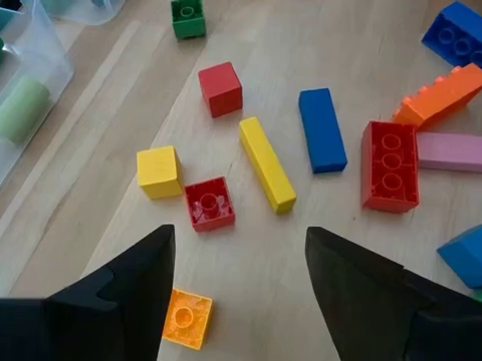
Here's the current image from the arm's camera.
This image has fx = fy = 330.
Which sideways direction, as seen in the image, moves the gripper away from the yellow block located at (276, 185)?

left

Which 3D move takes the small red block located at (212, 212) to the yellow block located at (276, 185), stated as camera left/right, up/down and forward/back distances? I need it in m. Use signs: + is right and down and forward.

0.046, -0.020, -0.003

